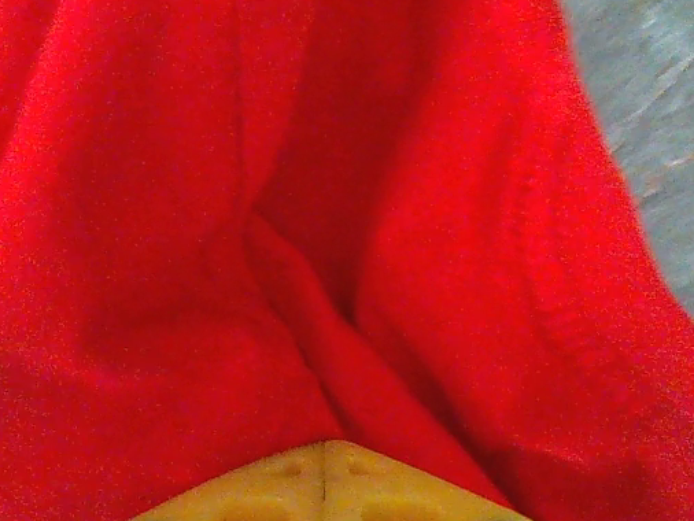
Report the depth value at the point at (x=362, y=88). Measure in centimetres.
Maybe 9.2 cm.
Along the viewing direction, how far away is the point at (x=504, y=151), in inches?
Maybe 3.7 in.
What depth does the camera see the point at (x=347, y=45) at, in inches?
Depth: 3.5 in.
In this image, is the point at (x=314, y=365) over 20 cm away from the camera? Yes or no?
no
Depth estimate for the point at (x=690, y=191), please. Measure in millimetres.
I'd say 102 mm.
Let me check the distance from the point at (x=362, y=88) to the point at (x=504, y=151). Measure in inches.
Roughly 1.0 in.
